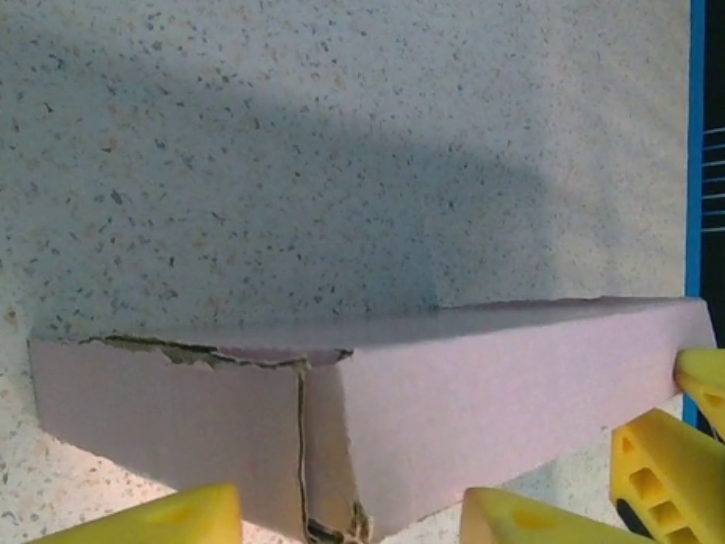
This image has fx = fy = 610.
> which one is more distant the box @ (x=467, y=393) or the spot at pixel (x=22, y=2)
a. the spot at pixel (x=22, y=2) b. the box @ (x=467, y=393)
a.
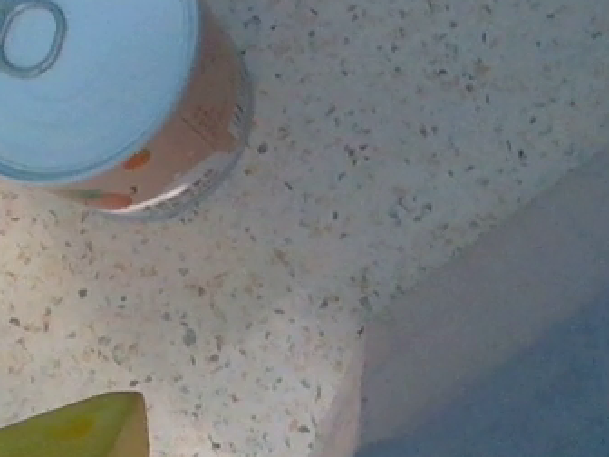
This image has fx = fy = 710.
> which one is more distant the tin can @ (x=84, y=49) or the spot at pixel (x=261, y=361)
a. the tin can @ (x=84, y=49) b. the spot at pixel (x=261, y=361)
b.
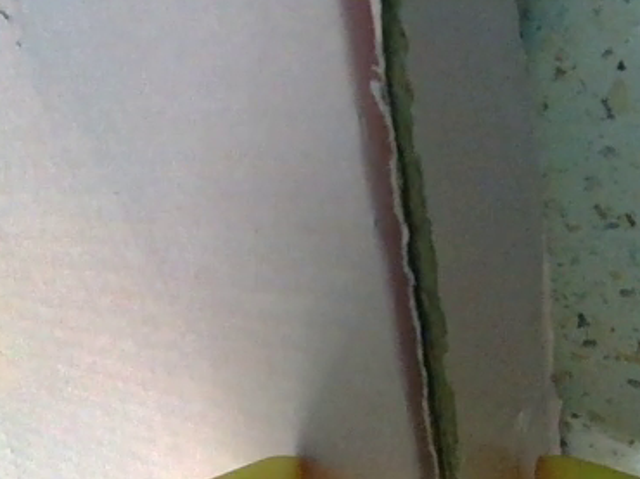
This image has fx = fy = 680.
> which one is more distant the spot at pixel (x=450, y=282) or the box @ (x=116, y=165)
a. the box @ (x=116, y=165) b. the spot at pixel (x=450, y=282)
a.
